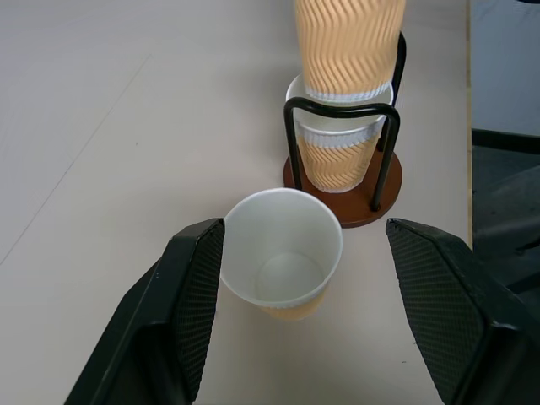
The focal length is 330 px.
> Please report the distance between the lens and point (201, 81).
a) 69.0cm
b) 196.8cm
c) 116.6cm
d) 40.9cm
d
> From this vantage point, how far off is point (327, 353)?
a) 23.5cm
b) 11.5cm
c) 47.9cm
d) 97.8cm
a
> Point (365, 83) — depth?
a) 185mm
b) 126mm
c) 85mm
a
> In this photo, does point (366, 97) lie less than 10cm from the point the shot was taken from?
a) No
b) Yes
a
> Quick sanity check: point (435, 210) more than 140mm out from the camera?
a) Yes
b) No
a
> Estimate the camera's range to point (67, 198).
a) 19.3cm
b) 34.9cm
b
